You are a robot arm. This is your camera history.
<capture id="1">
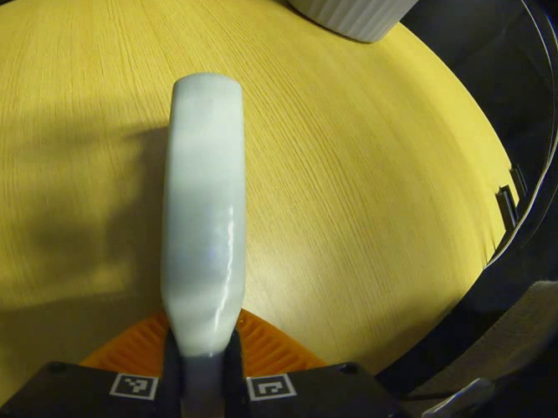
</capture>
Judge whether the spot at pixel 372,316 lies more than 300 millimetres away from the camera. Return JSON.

{"estimate": false}

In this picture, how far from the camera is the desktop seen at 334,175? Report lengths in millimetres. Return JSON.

{"estimate_mm": 215}

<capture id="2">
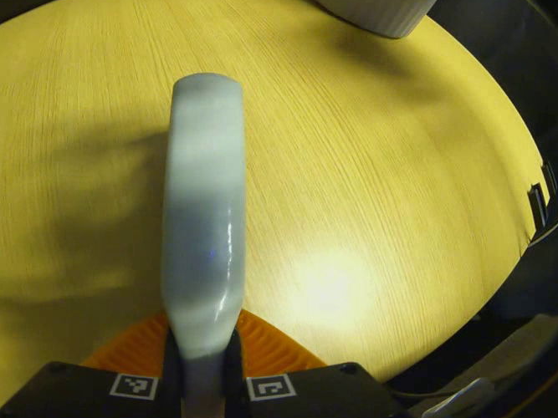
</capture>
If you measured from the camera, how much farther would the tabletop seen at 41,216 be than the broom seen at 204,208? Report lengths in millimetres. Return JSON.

{"estimate_mm": 37}

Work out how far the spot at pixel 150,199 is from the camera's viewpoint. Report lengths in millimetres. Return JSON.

{"estimate_mm": 170}

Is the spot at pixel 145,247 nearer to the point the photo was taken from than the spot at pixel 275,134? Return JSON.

{"estimate": true}

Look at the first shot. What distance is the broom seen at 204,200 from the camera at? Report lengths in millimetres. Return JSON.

{"estimate_mm": 101}

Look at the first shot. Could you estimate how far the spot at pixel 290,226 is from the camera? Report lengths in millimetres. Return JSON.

{"estimate_mm": 192}

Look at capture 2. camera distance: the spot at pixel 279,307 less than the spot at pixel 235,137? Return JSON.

{"estimate": false}

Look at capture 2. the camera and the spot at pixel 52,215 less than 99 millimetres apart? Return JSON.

{"estimate": false}

